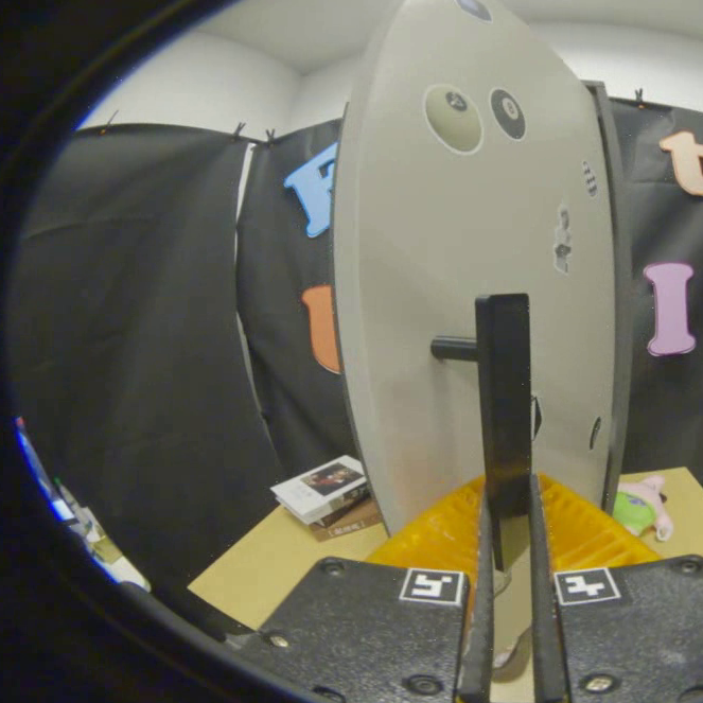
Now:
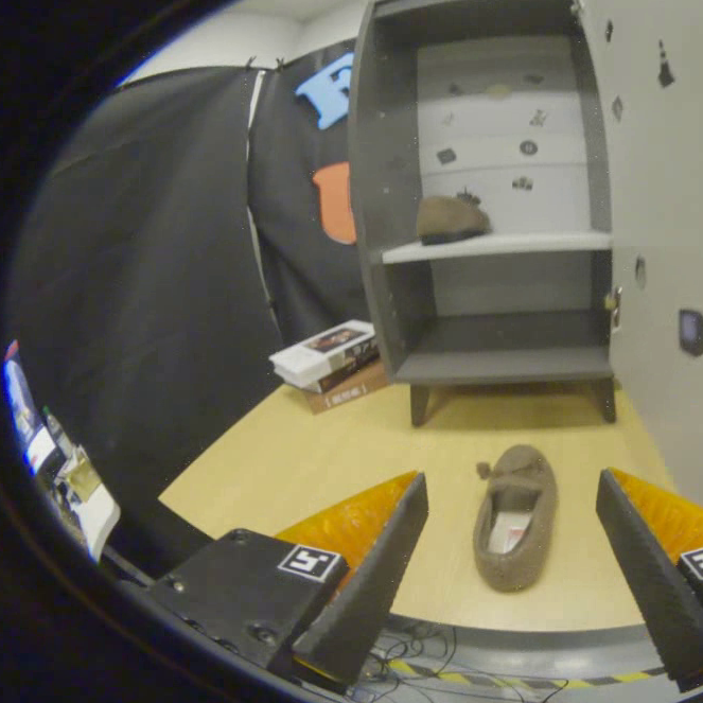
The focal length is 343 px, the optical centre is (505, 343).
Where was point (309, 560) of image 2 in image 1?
on the gripper
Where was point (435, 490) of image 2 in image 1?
hidden
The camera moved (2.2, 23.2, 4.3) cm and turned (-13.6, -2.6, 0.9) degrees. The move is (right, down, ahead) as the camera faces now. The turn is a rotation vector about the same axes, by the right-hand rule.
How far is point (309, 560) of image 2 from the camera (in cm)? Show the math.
Match in image 1: it moves with the camera, so can't triangulate
Estimated depth ≈ 6.0 cm
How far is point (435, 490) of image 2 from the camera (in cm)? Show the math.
Match in image 1: hidden, so can't triangulate
Estimated depth ≈ 44.4 cm
